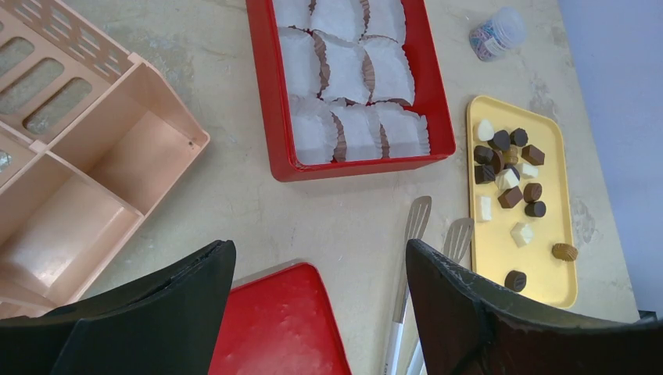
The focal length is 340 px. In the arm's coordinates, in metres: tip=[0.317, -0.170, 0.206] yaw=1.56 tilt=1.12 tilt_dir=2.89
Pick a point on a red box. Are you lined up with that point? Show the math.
Red box: pixel (288, 169)
Where the gripper would land if lowered straight down: (237, 259)
Offset right in the picture ≈ 0.032 m
Offset up in the picture ≈ 0.079 m
Picture right, in the arm's axes = (cos(yaw), sin(yaw)) = (cos(1.56), sin(1.56)) = (0.011, 1.000)
Picture up, in the arm's axes = (-sin(yaw), cos(yaw)) = (-1.000, 0.011)
Move = offset right × picture right + offset up × picture up = 0.032 × (0.011, 1.000) + 0.079 × (-1.000, 0.011) = (-0.079, 0.033) m
New position = tip + move = (0.317, -0.170) + (-0.079, 0.033) = (0.238, -0.137) m
Distance to move = √((-0.079)² + 0.033²) = 0.086 m
Lined up (within 0.02 m)? 0.086 ≥ 0.02, so no
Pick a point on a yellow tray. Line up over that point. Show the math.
Yellow tray: pixel (498, 257)
Where the gripper would land if lowered straight down: (237, 259)
Offset right in the picture ≈ 0.358 m
Offset up in the picture ≈ 0.008 m
Picture right, in the arm's axes = (cos(yaw), sin(yaw)) = (cos(1.56), sin(1.56)) = (0.011, 1.000)
Picture up, in the arm's axes = (-sin(yaw), cos(yaw)) = (-1.000, 0.011)
Move = offset right × picture right + offset up × picture up = 0.358 × (0.011, 1.000) + 0.008 × (-1.000, 0.011) = (-0.004, 0.358) m
New position = tip + move = (0.317, -0.170) + (-0.004, 0.358) = (0.313, 0.188) m
Distance to move = √((-0.004)² + 0.358²) = 0.358 m
Lined up to begin with (within 0.02 m)? 0.358 ≥ 0.02, so no
